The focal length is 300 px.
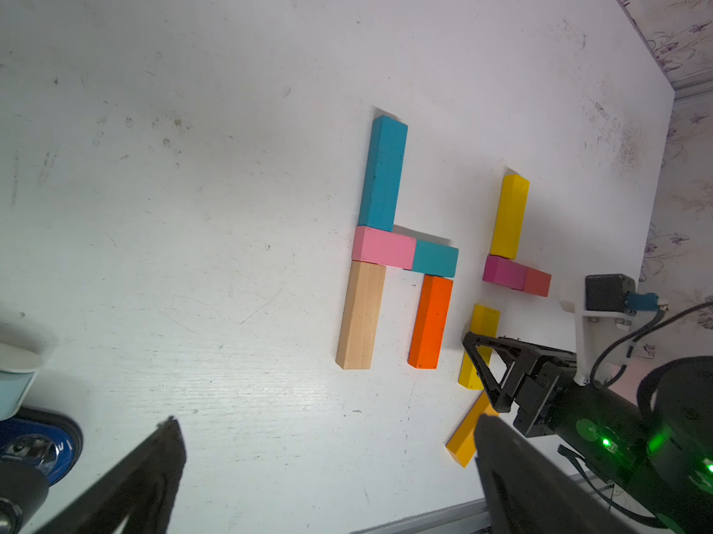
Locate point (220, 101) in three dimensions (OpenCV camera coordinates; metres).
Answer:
(-0.094, -0.107, 0.198)

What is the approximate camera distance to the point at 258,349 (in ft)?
0.756

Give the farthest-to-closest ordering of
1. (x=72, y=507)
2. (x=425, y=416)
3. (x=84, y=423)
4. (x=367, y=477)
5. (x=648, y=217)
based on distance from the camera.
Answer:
(x=648, y=217) > (x=425, y=416) > (x=367, y=477) > (x=84, y=423) > (x=72, y=507)

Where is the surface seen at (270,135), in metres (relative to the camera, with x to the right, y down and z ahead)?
(-0.065, -0.092, 0.218)

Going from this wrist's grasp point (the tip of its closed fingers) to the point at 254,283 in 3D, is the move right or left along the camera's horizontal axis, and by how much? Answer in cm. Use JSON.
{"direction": "left", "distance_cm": 7.2}

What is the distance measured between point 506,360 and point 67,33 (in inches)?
16.67

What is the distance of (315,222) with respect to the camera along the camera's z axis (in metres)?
0.245

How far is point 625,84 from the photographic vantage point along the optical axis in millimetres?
512

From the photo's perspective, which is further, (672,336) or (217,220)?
(672,336)

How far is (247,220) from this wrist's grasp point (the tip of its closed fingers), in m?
0.164

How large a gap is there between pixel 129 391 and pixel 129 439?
0.032m

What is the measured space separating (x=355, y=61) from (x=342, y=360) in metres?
0.239

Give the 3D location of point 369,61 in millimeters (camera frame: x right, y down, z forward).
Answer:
(10, -165, 256)

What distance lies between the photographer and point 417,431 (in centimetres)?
33.5

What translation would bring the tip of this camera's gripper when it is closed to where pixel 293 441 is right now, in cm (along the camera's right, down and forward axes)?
(-4.8, 9.1, 16.0)

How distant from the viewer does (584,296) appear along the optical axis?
28.7 centimetres

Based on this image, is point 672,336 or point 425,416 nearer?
point 425,416

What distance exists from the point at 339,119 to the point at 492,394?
0.968 ft

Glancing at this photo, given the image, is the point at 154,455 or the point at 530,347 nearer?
the point at 154,455

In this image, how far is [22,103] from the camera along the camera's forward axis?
0.147 m

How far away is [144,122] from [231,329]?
14.0 cm

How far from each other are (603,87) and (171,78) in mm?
584

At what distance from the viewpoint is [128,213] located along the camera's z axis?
0.580 ft

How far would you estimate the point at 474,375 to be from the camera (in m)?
0.362

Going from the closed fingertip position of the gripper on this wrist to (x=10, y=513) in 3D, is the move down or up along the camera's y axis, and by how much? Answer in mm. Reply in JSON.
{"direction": "down", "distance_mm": 53}

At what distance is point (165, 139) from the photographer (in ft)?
0.601

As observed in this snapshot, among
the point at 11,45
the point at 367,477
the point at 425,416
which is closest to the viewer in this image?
the point at 11,45
